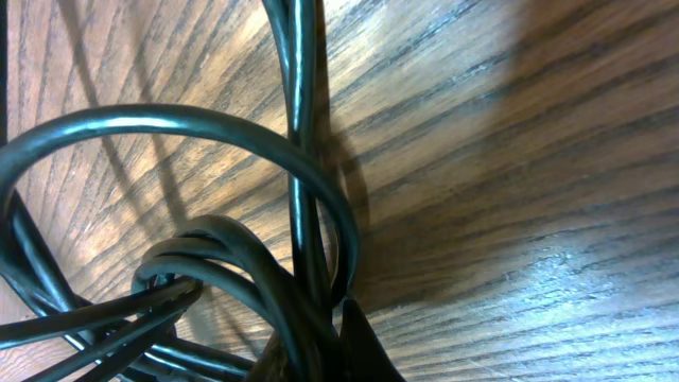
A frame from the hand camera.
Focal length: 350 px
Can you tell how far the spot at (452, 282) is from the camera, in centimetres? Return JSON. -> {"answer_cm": 7.9}
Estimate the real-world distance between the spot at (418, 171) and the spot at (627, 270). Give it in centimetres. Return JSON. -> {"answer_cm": 4.1}
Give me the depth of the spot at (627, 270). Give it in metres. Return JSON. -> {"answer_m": 0.061}
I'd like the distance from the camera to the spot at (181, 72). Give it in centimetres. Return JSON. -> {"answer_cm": 8.2}
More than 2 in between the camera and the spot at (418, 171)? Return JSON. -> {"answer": true}
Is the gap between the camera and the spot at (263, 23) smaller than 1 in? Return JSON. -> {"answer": false}
